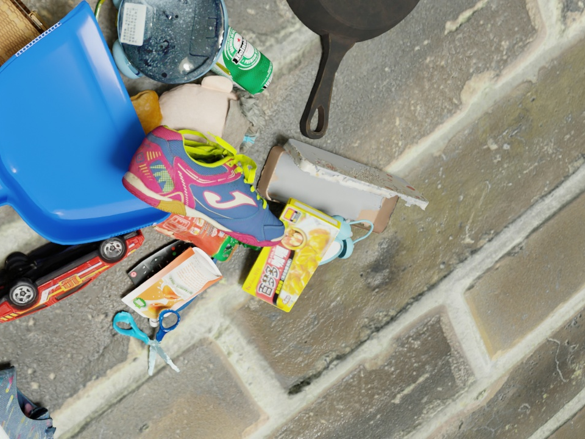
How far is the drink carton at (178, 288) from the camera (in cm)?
73.1
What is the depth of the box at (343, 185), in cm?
76.9
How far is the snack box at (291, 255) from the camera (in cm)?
75.0
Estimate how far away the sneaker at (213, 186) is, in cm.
62.2
